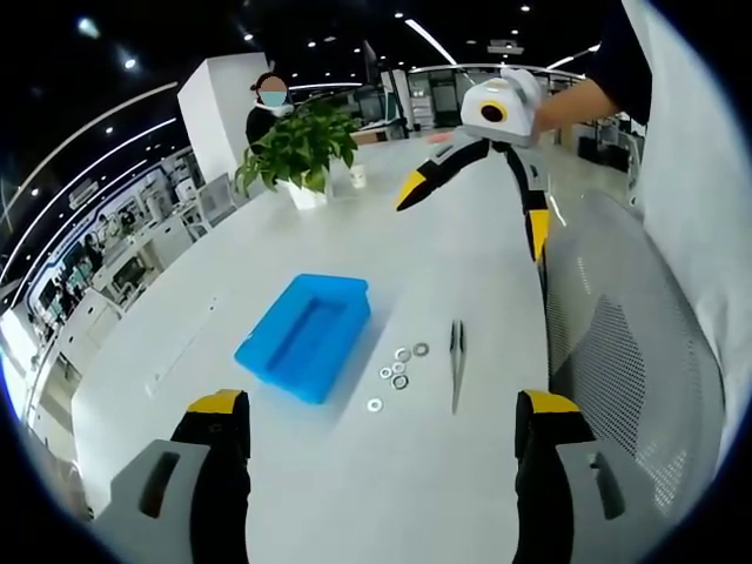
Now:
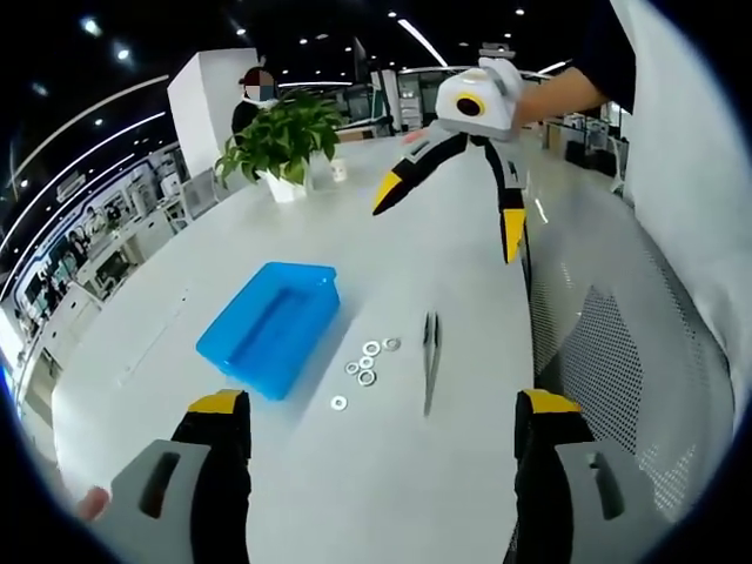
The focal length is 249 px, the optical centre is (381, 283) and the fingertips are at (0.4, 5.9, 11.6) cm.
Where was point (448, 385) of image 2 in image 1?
[474, 387]
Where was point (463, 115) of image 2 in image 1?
[487, 121]
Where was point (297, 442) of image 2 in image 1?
[336, 442]
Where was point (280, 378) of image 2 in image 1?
[318, 384]
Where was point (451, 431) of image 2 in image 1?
[476, 430]
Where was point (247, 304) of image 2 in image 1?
[281, 315]
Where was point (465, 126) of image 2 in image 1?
[489, 132]
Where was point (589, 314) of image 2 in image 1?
[599, 321]
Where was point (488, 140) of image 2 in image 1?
[510, 146]
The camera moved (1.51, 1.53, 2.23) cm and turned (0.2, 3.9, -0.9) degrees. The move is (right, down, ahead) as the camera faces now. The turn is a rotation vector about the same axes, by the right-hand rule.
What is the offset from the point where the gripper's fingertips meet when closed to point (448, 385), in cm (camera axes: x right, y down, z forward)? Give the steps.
Same point in image 1: (474, 387)
Lens distortion: too large to triangulate
Depth ≈ 21.8 cm
Right of the camera ≈ 6.4 cm
Down from the camera ≈ 9.8 cm
Offset = (right, down, depth) − fingertips = (6.4, 9.8, 21.8) − (0.4, 5.9, 11.6) = (6.0, 3.9, 10.2) cm
If I closed now, would that point be between the fingertips? no
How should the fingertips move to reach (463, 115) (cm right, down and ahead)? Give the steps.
Same point in image 1: (487, 121)
Lens distortion: too large to triangulate
Depth ≈ 19.0 cm
Right of the camera ≈ 7.9 cm
Down from the camera ≈ -16.1 cm
Offset = (right, down, depth) − fingertips = (7.9, -16.1, 19.0) − (0.4, 5.9, 11.6) = (7.5, -22.0, 7.4) cm
If I closed now, would that point be between the fingertips? no
